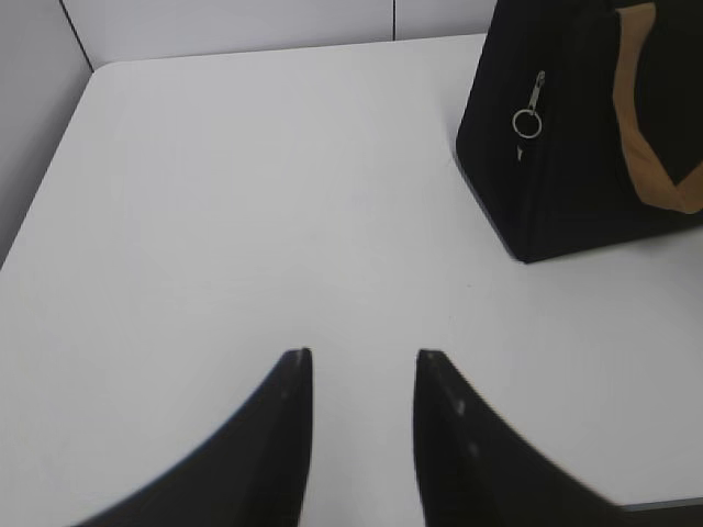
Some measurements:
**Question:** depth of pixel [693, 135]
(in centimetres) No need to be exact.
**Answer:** 39

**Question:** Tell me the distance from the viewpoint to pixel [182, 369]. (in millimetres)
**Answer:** 364

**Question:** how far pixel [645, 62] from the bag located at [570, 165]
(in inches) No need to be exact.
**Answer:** 3

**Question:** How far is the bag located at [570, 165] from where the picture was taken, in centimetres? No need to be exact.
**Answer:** 37

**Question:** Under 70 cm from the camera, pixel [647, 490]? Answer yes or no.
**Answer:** yes

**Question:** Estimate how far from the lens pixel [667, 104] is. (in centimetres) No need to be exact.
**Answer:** 36

